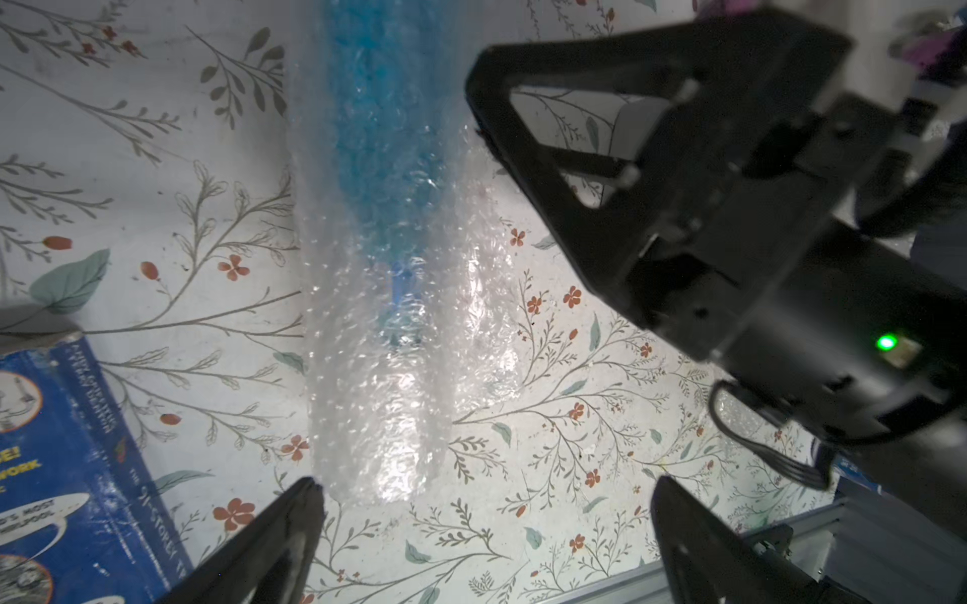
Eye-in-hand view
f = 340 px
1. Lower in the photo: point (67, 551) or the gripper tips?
point (67, 551)
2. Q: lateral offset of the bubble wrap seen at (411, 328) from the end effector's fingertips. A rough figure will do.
33 mm left
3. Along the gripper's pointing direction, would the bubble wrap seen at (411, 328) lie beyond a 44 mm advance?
yes
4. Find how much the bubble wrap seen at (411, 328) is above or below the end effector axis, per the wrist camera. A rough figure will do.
9 mm up
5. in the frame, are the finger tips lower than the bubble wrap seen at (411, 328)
yes
